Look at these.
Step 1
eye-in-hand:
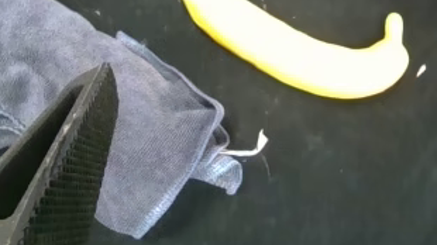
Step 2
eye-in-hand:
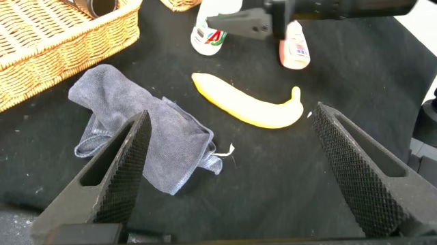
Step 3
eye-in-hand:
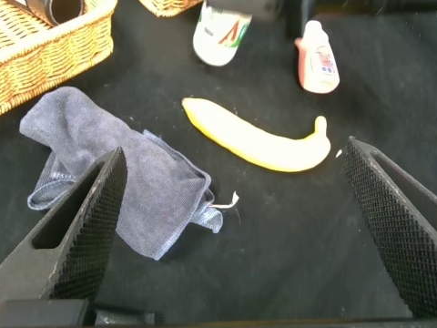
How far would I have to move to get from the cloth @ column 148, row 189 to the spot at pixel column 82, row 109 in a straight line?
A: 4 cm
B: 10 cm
B
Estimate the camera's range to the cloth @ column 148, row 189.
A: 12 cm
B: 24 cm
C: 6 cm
B
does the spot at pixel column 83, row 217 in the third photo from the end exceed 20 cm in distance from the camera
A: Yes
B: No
B
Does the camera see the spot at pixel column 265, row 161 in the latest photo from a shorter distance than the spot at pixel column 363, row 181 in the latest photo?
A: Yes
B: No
B
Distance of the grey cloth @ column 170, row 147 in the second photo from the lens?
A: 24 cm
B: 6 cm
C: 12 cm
A
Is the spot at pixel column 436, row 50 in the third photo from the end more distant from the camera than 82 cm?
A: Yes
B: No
B
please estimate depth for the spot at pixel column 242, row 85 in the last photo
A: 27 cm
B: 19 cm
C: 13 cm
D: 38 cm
D
